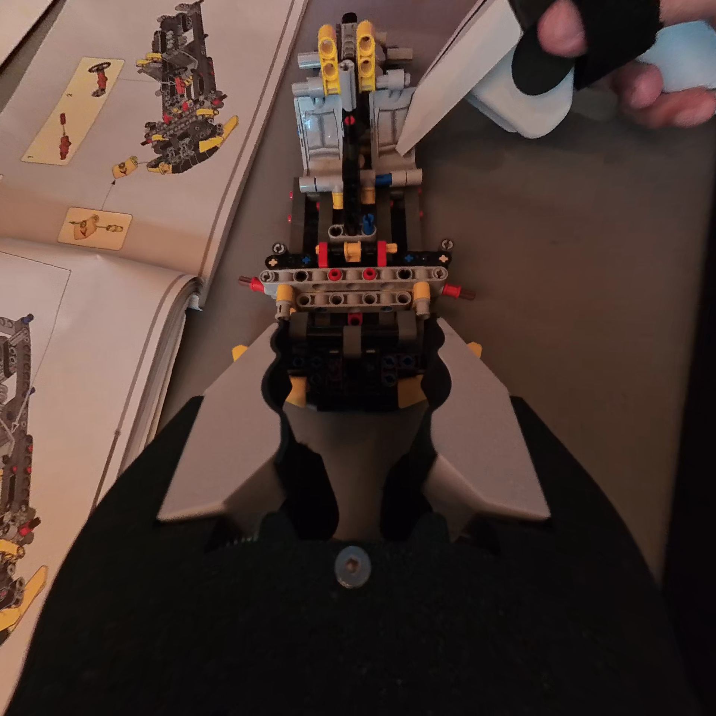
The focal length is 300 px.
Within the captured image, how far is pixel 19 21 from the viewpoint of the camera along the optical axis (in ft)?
0.768

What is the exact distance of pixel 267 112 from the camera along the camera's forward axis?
0.199m

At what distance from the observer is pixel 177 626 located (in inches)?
1.70

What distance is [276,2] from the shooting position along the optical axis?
0.223 meters

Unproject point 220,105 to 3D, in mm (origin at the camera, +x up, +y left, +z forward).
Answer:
(170, 92, 202)

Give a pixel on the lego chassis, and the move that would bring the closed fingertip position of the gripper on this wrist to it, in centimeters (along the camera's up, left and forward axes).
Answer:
[354,240], offset (4.2, 0.2, -0.8)

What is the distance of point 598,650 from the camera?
0.136 feet

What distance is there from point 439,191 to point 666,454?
0.175 m

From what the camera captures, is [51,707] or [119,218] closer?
[51,707]

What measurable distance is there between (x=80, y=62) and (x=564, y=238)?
1.167ft

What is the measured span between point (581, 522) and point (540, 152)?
20.8cm

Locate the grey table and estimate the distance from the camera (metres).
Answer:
[562, 310], 0.156 metres

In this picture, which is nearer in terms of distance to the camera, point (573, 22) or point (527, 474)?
point (527, 474)

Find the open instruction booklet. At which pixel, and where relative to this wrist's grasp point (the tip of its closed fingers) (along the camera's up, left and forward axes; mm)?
[116,194], offset (88, 151, 35)

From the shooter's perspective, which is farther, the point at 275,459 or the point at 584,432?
the point at 584,432

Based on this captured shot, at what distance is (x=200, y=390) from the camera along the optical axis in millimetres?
157

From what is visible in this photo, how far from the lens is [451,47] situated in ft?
0.434

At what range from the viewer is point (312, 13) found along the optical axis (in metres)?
0.222

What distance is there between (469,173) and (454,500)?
188 millimetres

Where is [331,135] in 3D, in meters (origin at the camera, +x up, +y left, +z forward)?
(0.117, 0.014, 0.158)
